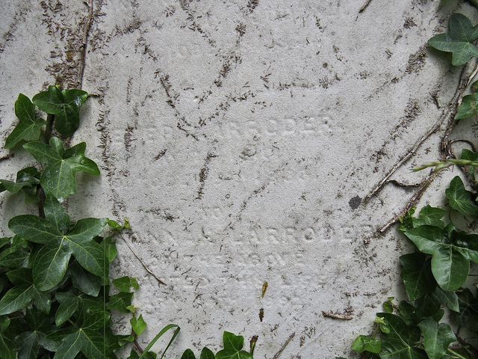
Input: Give me a length estimate for the brown leaf fragment at (336, 315).
Output: 1.0 inches or so.
Input: What gripper opening do I need for the brown leaf fragment at (336, 315)?
Output: That'd be about 0.2 inches.
Input: Hey, how wide's the ivy leaf at (60, 243)?
Output: It's about 3.1 inches across.
Input: Compute the depth of the thin twig at (437, 124) in camera coordinates.
Output: About 13.4 inches.
